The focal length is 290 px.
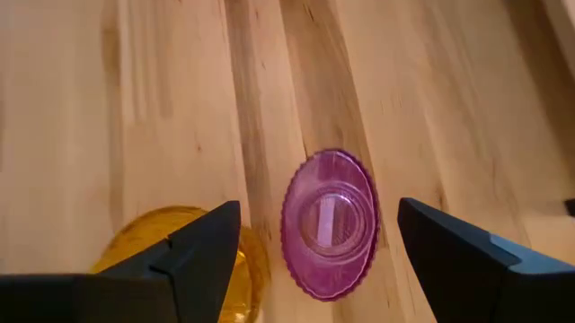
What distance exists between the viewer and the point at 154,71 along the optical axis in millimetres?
226

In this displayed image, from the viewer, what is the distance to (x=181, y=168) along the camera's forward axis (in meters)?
0.209

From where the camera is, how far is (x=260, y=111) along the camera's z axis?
0.214 meters

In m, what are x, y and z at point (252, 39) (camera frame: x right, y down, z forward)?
(-0.032, -0.095, 0.226)

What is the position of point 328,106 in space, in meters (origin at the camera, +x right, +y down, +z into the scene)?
(0.026, -0.040, 0.211)

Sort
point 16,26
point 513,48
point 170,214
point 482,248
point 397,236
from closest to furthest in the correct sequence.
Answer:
point 482,248 < point 170,214 < point 397,236 < point 513,48 < point 16,26

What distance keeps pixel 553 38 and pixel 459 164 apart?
0.395 feet

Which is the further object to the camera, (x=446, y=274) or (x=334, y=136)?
(x=334, y=136)

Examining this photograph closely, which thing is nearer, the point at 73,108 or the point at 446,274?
the point at 446,274

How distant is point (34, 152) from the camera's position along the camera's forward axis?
0.218 m

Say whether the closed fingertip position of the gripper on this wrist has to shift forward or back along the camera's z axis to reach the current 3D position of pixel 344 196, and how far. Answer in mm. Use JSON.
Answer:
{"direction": "forward", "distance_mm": 19}

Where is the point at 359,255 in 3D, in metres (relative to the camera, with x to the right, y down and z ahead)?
(0.028, 0.040, 0.124)

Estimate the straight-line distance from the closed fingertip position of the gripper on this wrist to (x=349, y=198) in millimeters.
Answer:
24

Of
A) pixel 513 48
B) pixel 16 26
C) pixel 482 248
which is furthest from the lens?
pixel 16 26

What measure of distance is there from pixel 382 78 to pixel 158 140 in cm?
17.0

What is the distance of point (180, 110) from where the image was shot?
0.218 meters

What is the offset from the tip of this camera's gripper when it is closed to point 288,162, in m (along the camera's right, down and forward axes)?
(-0.013, -0.018, 0.095)

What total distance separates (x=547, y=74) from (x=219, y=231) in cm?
25.0

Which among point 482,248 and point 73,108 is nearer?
point 482,248

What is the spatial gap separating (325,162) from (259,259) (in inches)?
3.69

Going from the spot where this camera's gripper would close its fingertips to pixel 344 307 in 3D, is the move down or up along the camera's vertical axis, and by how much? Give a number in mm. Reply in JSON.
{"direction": "down", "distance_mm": 74}

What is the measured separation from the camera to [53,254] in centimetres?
20.2

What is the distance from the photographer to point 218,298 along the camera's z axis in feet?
0.278

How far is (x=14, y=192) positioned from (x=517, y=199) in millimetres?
353

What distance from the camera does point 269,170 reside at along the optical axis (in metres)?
0.204

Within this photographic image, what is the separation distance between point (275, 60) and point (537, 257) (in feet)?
0.650

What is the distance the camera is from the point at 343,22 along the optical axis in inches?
8.82
